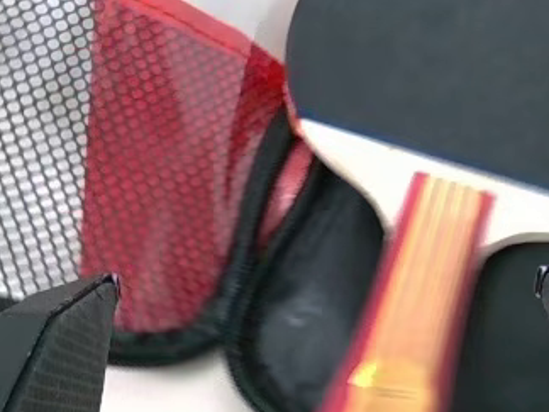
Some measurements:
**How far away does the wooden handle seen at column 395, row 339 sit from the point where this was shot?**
That's 17.0 centimetres.

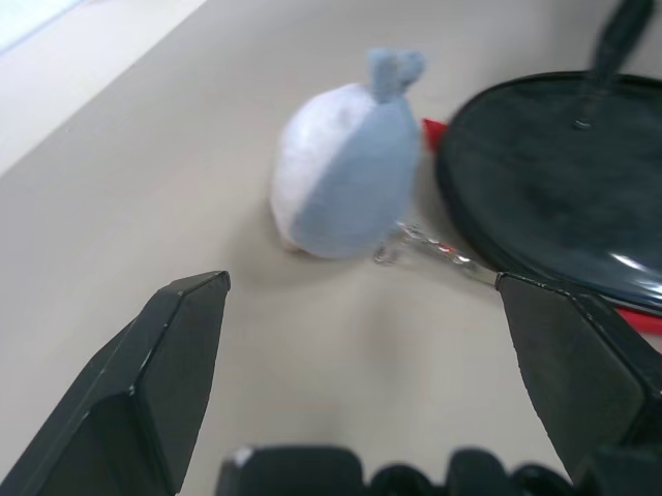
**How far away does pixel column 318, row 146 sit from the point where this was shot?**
That's 17.1 centimetres.

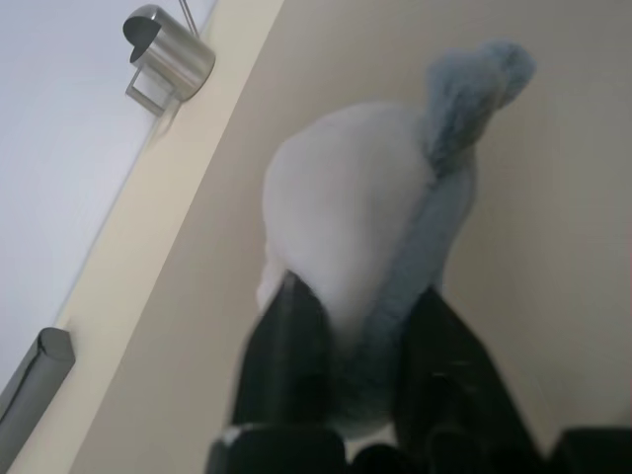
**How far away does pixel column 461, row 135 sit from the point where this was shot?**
That's 7.0 centimetres.

